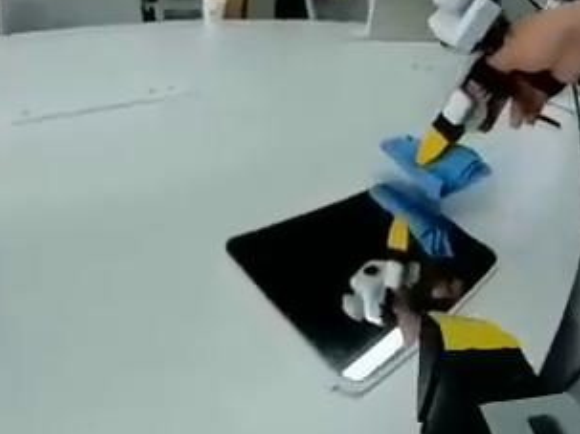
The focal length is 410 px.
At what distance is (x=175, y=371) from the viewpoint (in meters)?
0.229

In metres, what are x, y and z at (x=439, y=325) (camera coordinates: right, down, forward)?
(0.044, 0.031, 0.109)

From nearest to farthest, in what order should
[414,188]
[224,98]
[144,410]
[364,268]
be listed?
1. [144,410]
2. [364,268]
3. [414,188]
4. [224,98]

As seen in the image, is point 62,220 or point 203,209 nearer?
point 62,220

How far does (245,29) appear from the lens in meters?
1.153

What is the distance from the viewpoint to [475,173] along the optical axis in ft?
1.332

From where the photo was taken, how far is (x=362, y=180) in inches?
18.29

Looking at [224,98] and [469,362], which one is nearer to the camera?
[469,362]

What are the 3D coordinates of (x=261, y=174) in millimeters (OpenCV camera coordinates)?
(-31, -46, 441)

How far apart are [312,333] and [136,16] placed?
1.200 metres

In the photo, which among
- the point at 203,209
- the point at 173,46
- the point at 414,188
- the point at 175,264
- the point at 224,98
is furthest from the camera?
the point at 173,46

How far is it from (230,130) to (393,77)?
0.561 meters

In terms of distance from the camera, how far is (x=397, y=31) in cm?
137.3

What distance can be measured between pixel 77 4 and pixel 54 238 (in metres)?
1.004

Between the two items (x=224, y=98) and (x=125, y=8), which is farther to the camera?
(x=125, y=8)

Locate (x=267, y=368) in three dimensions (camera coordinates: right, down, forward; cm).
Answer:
(-1.0, 9.6, 24.6)

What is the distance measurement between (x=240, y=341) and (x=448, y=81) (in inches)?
38.51

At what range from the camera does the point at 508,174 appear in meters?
0.565

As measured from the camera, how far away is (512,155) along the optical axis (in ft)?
2.080

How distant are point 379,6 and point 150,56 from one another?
33.53 inches

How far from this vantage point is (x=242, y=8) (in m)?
3.627

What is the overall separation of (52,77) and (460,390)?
29.35 inches

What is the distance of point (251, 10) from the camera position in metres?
3.647
